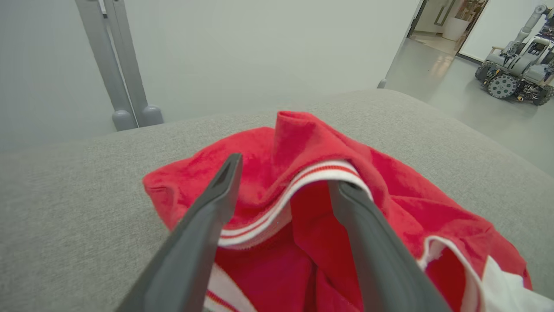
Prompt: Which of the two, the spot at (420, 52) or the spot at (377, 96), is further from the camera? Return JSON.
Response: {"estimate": "spot at (420, 52)"}

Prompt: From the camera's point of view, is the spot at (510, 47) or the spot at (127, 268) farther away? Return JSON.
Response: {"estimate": "spot at (510, 47)"}

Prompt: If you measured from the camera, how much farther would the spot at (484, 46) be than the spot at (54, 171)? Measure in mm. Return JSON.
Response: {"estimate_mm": 2537}

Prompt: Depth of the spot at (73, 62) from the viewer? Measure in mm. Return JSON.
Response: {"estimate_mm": 400}

